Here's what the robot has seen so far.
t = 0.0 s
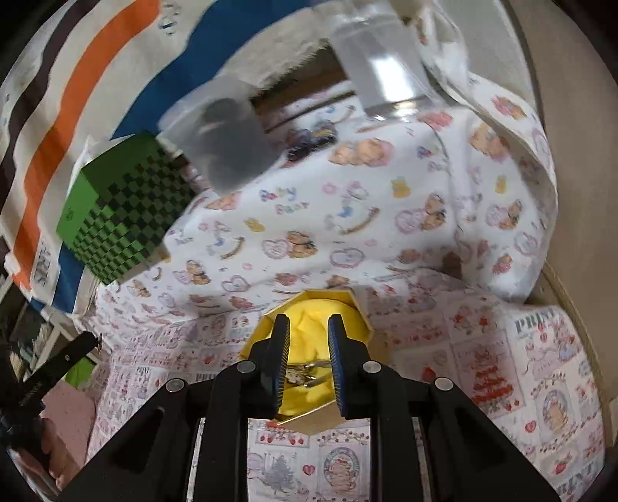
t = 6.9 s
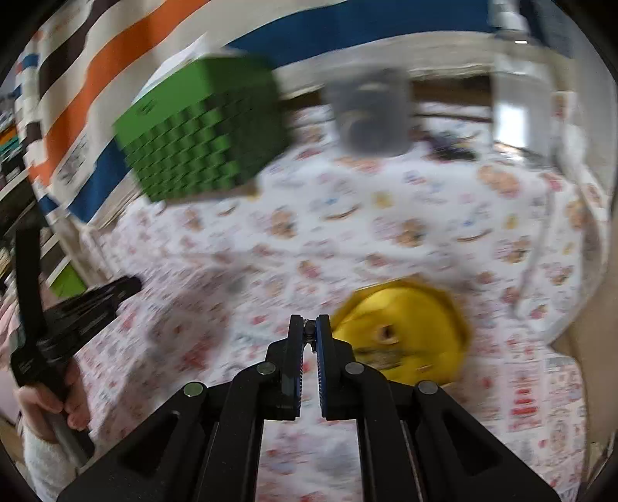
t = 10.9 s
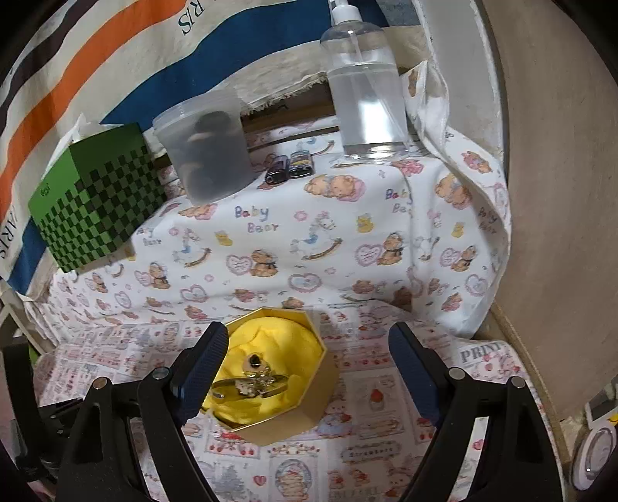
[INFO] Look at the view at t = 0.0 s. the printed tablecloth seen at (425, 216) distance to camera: 19 cm
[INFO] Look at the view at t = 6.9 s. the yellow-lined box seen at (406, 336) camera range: 19 cm
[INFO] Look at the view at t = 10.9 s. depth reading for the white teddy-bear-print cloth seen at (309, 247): 22 cm
